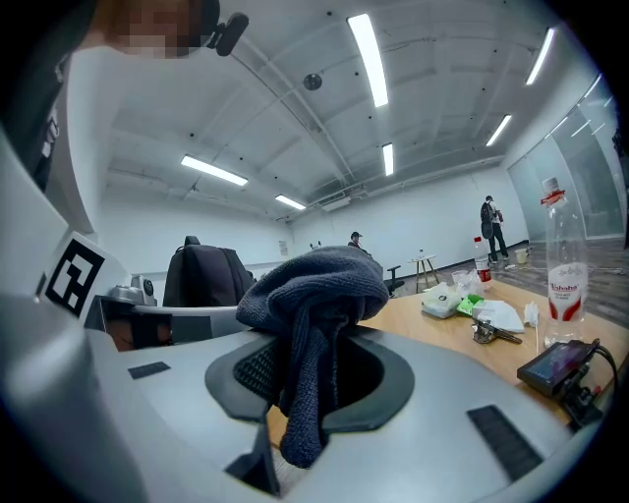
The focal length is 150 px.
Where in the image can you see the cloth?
(313, 306)

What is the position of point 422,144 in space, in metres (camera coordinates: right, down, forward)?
(3.076, -2.912, 3.057)

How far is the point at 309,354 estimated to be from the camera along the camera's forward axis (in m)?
0.077

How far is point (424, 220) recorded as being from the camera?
3.621m

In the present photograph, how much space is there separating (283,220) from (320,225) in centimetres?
150.9

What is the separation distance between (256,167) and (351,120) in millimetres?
2246

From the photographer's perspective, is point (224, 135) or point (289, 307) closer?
point (289, 307)

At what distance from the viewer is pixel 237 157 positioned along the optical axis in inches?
99.48

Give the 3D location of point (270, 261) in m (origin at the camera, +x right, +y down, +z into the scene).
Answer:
(-1.336, 0.407, 4.785)

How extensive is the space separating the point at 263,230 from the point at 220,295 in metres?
4.730

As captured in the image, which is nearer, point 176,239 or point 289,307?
point 289,307

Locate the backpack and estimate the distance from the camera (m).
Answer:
(208,276), 0.285 m

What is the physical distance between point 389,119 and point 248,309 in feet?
13.006

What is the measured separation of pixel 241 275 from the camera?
1.132 feet

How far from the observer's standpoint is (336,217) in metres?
5.040

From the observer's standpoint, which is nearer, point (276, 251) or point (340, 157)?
point (340, 157)

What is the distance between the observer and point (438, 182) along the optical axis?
336.7 cm

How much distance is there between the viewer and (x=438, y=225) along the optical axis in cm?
340.6

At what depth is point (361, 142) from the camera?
2.995 m
